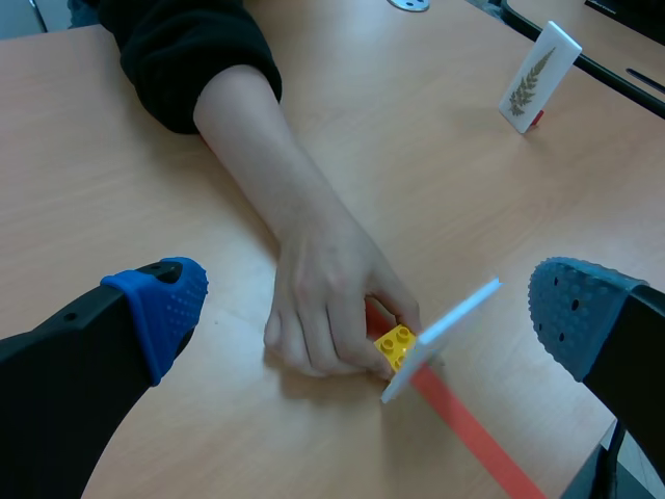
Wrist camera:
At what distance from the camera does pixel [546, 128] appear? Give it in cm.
50.7 cm
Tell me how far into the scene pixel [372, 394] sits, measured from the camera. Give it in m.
0.292 m
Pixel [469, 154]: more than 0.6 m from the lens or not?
no
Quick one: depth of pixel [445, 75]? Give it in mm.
540 mm
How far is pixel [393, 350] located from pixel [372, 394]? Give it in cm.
3.4 cm
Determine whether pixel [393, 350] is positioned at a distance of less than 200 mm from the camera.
no
